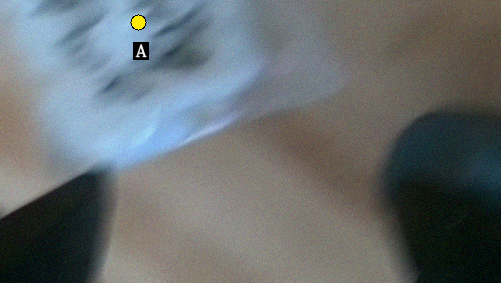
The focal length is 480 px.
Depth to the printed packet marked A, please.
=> 12.5 centimeters
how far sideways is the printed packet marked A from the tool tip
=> 2.8 centimeters left
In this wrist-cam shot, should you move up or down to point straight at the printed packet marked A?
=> Up
